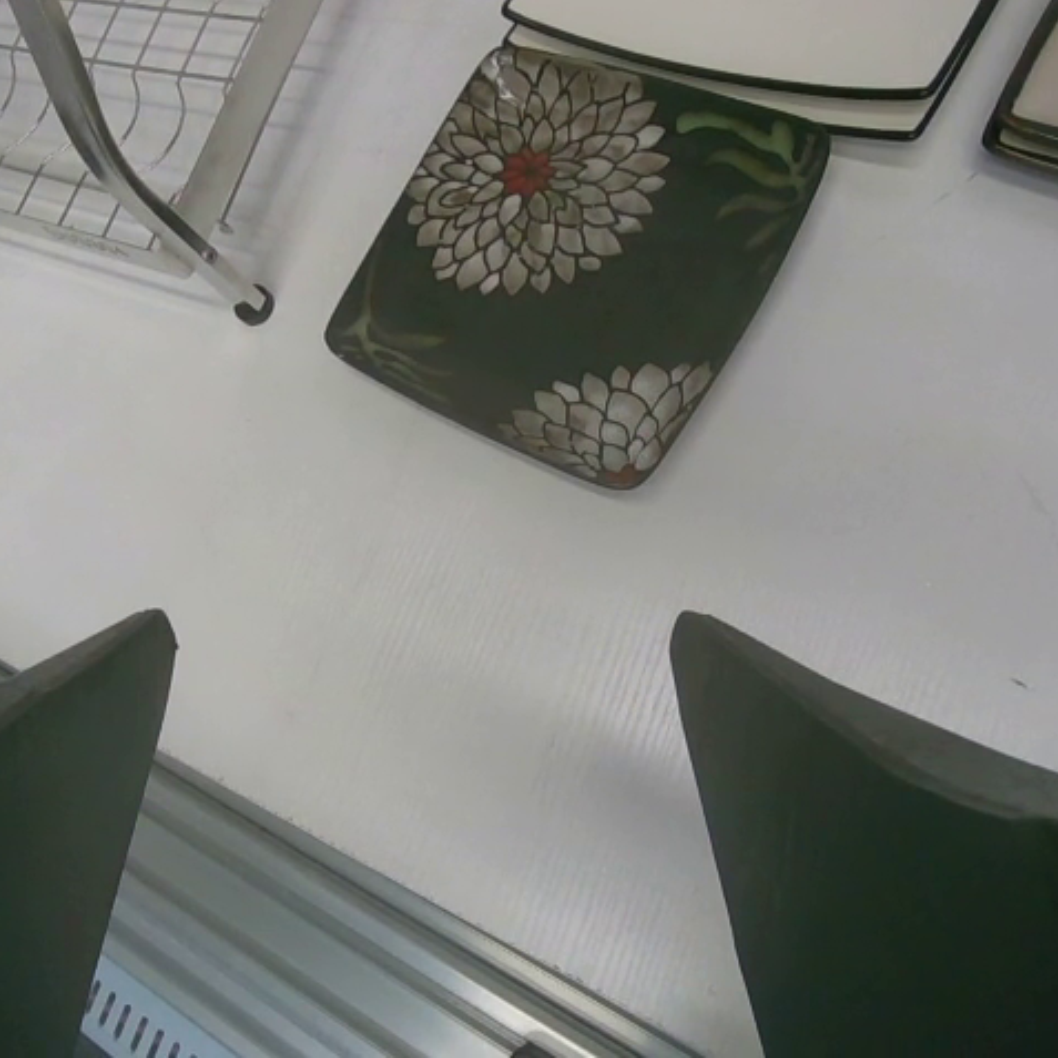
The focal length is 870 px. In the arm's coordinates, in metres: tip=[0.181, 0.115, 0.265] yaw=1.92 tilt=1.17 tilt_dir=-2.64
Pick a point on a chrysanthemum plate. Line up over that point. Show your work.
Chrysanthemum plate: pixel (584, 262)
Going straight down, the gripper lands at: (619, 717)
Offset right in the image ≈ -0.001 m
Offset up in the image ≈ 0.219 m
Image right, in the arm's axes = (cos(yaw), sin(yaw)) = (cos(1.92), sin(1.92)) = (-0.342, 0.940)
Image up, in the arm's axes = (-sin(yaw), cos(yaw)) = (-0.940, -0.342)
Move = offset right · image right + offset up · image up = -0.001 · (-0.342, 0.940) + 0.219 · (-0.940, -0.342) = (-0.206, -0.076) m
Goal = tip + move = (0.181, 0.115) + (-0.206, -0.076) = (-0.025, 0.039) m
Length of the move = √((-0.206)² + (-0.076)²) = 0.220 m
Already lined up (within 0.02 m)? 0.220 ≥ 0.02, so no
